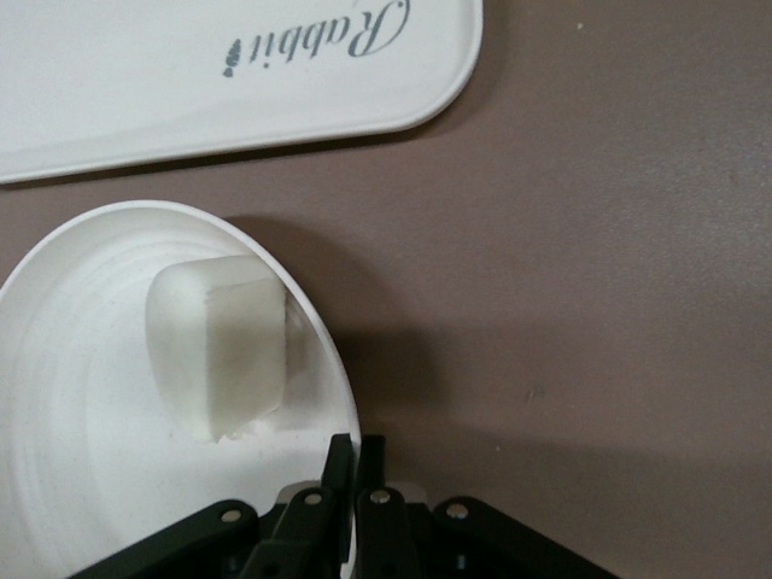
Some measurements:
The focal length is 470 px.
Work out how far the plate is from the camera's viewpoint. Tell me briefly.
Roughly 23.1 centimeters.

is the bun thinner than 4 centimeters across
Answer yes or no.
No

Quick one: depth of the bun? Tell me briefly.
The camera is 16.7 centimeters from the bun.

